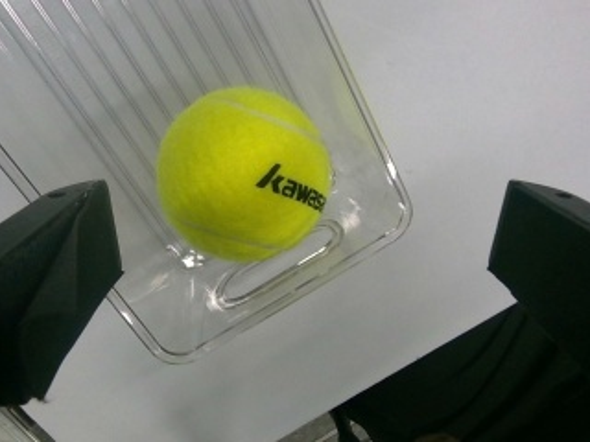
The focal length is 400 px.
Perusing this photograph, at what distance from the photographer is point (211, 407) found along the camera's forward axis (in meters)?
0.226

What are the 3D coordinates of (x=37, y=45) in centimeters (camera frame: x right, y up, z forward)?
(-10.5, 7.2, 16.1)

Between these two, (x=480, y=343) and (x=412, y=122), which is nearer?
(x=412, y=122)

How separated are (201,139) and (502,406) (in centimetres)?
33.8

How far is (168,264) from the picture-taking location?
19.8 cm

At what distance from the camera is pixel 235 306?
0.212m

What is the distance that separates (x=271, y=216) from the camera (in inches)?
5.39

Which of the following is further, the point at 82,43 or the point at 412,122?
the point at 412,122

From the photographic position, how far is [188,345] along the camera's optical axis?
0.213m

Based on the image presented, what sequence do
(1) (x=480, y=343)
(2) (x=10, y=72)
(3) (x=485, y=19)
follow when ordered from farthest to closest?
1. (1) (x=480, y=343)
2. (3) (x=485, y=19)
3. (2) (x=10, y=72)

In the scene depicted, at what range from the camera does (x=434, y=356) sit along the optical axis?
0.304 metres

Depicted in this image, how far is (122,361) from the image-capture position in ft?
0.679

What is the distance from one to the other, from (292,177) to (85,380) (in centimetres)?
16.2

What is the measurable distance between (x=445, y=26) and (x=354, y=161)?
0.078 meters

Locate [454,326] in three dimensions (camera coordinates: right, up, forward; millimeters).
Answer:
(98, -65, 246)

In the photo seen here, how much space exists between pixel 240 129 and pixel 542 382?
334 millimetres

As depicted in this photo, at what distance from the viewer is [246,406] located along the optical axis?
9.08 inches

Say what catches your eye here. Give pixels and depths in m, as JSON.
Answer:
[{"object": "ball", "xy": [242, 172], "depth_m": 0.129}, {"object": "tray", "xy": [201, 334], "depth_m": 0.212}]
